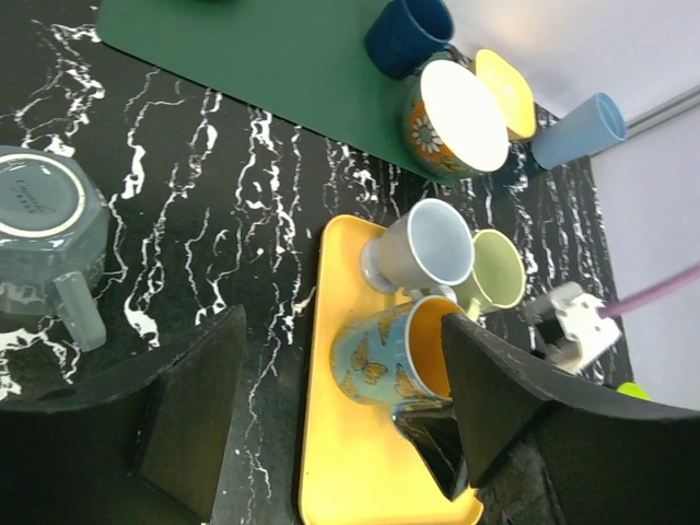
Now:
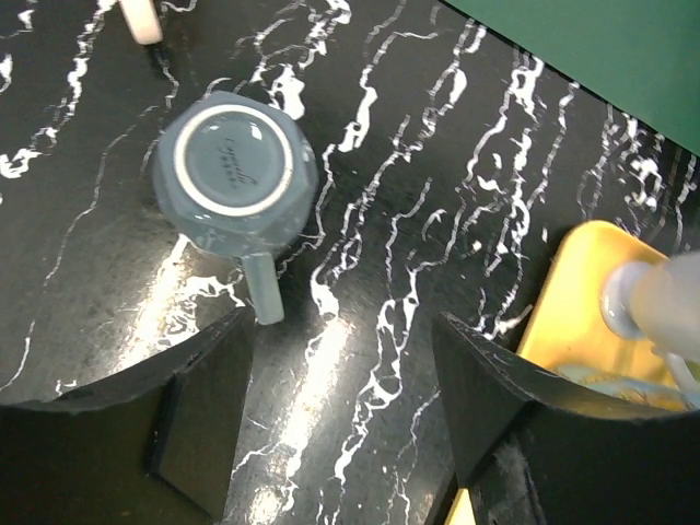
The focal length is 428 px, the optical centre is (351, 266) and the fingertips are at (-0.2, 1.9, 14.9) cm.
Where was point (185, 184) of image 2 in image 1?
out of view
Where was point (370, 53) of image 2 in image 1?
[130, 119]
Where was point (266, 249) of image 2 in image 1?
[76, 268]
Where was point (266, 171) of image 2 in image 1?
[61, 200]
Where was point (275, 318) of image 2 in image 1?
[101, 339]
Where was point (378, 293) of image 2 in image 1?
[189, 306]
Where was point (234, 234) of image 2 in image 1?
[41, 253]
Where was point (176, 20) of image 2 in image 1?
out of view
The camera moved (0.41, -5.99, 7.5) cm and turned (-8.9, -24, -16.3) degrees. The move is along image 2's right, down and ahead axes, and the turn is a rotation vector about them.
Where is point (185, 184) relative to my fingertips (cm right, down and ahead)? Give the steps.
Match in image 1: out of view, so can't triangulate
Depth by eye ≈ 17.1 cm
Right of the camera = (x - centre x) · depth / focal length = (185 - 351) · 17.1 / 428 = -6.6 cm
Down from the camera = (y - centre y) · depth / focal length = (184 - 266) · 17.1 / 428 = -3.3 cm
Offset = (right, down, depth) - fingertips = (-6.6, -3.3, 17.1) - (-0.2, 1.9, 14.9) = (-6.4, -5.2, 2.2) cm
Between the fingers? no
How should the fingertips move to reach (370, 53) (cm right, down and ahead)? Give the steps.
Match in image 1: (130, 119)
Lens distortion: small
Without the rotation = (130, 119) rotated by (8.9, 24, 16.3) degrees = (373, 27)
Disparity in y = 27 - 53 = -26 px
Pixels from centre = 27 - 266 = -239 px
Depth = (focal length · move down - pixels from centre · move ahead) / disparity = (428 · (-5.99) - (-239) · 7.5) / (-26) = (-2563.72 - (-1792.5)) / (-26) = -771.22 / (-26) = 29.7 cm
Right of the camera ≈ 1.3 cm
Down from the camera ≈ -15.0 cm
Offset = (right, down, depth) - fingertips = (1.3, -15.0, 29.7) - (-0.2, 1.9, 14.9) = (1.5, -16.9, 14.8) cm
Between the fingers? no
